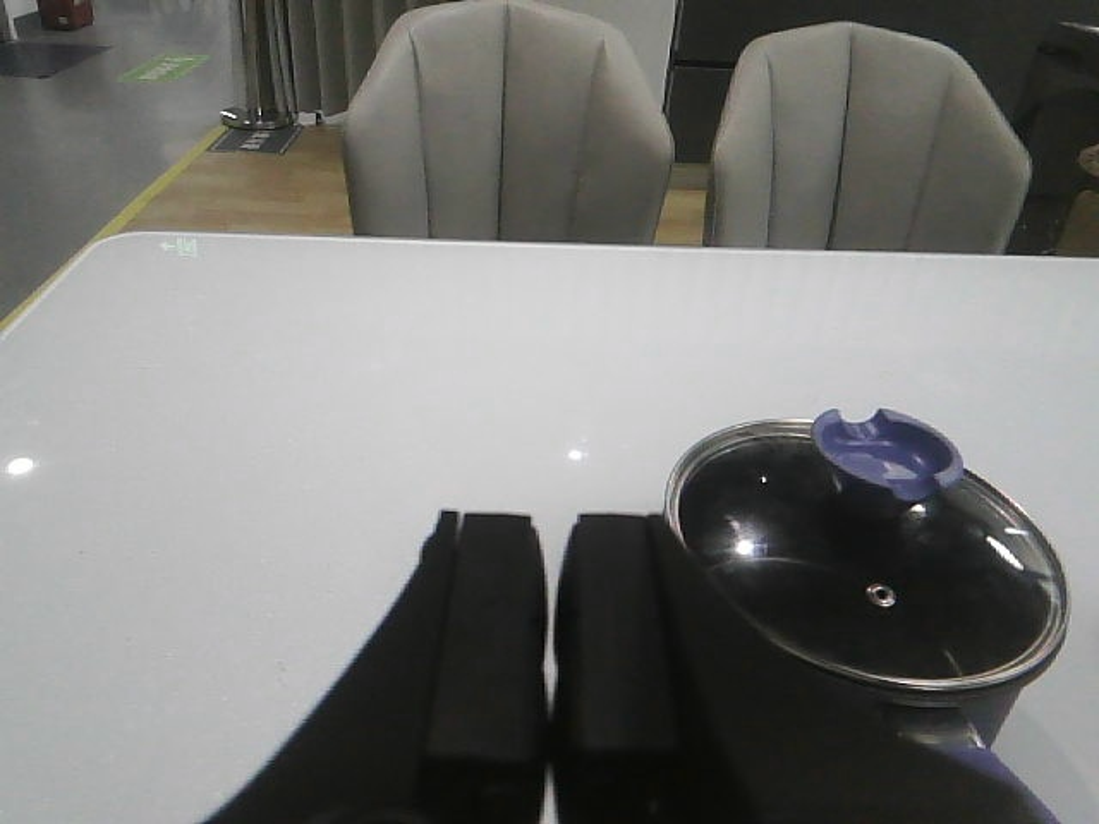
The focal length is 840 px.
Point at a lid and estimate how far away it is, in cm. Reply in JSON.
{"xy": [871, 557], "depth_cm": 35.8}
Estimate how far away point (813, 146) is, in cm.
129.9
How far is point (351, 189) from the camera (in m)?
1.20
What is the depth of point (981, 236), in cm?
126.5
